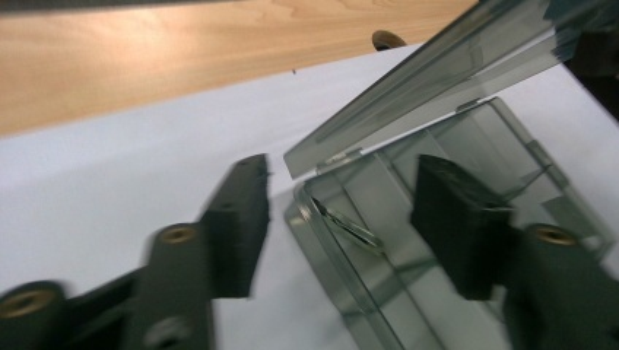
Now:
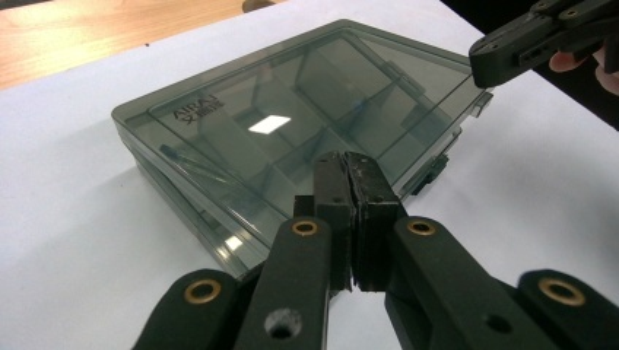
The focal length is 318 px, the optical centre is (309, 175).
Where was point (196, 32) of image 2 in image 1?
[339, 65]
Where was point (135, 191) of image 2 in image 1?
[278, 242]
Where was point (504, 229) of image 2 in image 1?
out of view
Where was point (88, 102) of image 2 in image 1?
[238, 128]
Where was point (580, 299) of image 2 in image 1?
on the gripper
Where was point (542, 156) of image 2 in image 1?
out of view
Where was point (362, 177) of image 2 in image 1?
on the gripper
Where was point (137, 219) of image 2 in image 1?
[281, 277]
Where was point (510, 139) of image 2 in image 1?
out of view
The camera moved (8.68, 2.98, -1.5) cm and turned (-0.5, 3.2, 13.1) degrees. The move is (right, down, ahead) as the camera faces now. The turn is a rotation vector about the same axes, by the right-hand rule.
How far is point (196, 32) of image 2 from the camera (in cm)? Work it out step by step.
In image 1: (339, 65)
Lens distortion: small
Corrected for the turn = (339, 65) rotated by (0.5, -3.2, -13.1) degrees = (295, 60)
Shift in x = 295 - 196 = 99 px
Pixels from centre = 295 - 309 = -14 px
Depth = (focal length * move right - pixels from centre * move ahead) / shift = (318 * 8.68 - (-14) * (-1.5)) / 99 = (2760.24 - 21) / 99 = 2739.24 / 99 = 27.7 cm
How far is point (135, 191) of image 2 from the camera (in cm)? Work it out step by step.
In image 1: (278, 242)
Lens distortion: small
Corrected for the turn = (278, 242) rotated by (0.5, -3.2, -13.1) degrees = (276, 247)
Shift in x = 276 - 135 = 141 px
Pixels from centre = 276 - 309 = -33 px
Depth = (focal length * move right - pixels from centre * move ahead) / shift = (318 * 8.68 - (-33) * (-1.5)) / 141 = (2760.24 - 49.5) / 141 = 2710.74 / 141 = 19.2 cm
